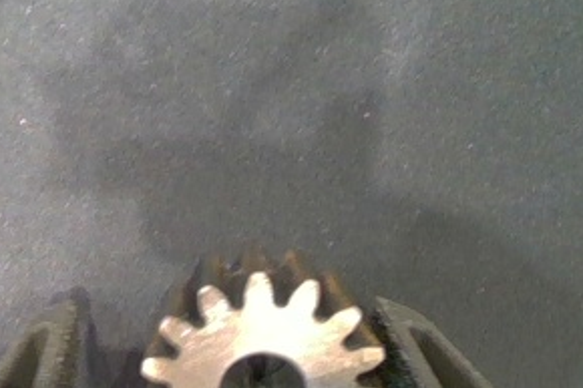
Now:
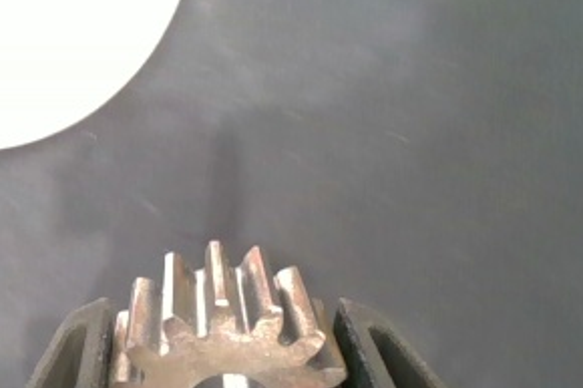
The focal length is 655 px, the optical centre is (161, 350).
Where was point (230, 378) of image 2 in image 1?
moved
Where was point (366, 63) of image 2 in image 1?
out of view
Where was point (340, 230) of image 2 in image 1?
[149, 118]
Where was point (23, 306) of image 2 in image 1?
out of view
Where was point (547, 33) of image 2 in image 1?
out of view
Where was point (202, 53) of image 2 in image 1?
out of view
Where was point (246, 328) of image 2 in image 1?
moved
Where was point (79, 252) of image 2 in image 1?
out of view
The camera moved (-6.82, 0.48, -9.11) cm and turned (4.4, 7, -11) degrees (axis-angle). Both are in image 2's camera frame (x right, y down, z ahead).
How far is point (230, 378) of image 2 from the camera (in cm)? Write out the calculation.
Match in image 1: it moved, so can't triangulate
Estimated depth ≈ 11.5 cm
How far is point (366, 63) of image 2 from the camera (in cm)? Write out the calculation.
Match in image 1: out of view, so can't triangulate
Estimated depth ≈ 20.0 cm
